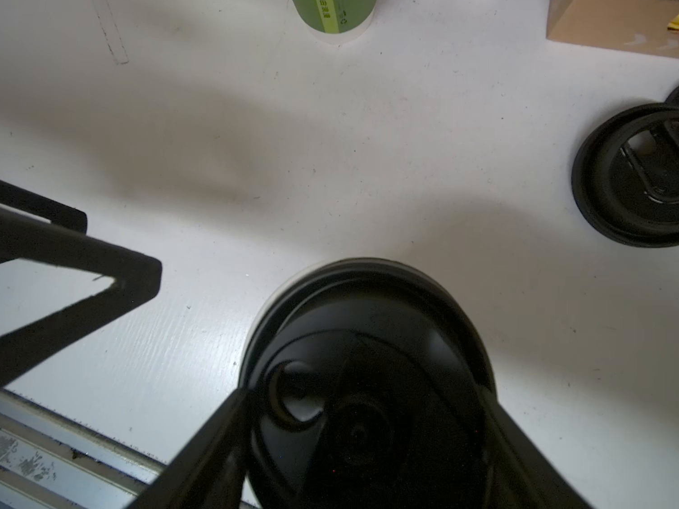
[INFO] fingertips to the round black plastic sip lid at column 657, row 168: 22.9 centimeters.
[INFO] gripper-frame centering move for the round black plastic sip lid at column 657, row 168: 18.9 centimeters right / 3.5 centimeters up.
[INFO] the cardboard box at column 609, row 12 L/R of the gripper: Right.
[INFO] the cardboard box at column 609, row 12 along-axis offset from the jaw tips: 17.7 centimeters.
